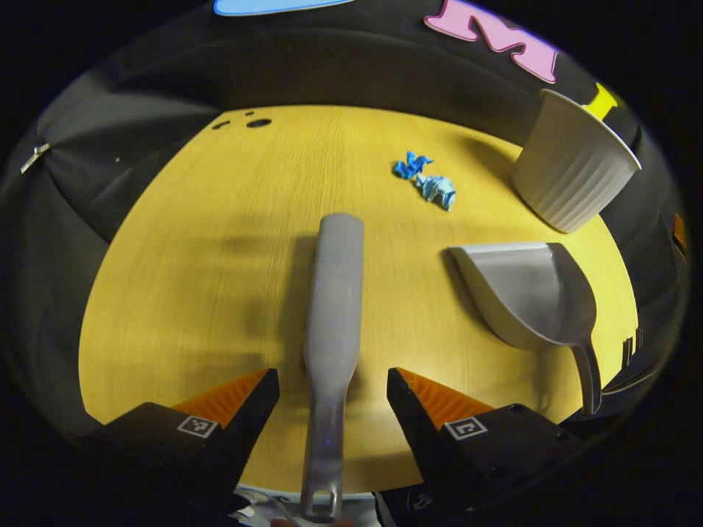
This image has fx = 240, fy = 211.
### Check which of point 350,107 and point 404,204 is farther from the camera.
Point 350,107

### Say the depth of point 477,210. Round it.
30 centimeters

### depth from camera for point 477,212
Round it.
30 centimeters

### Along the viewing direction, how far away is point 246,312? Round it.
19 centimeters

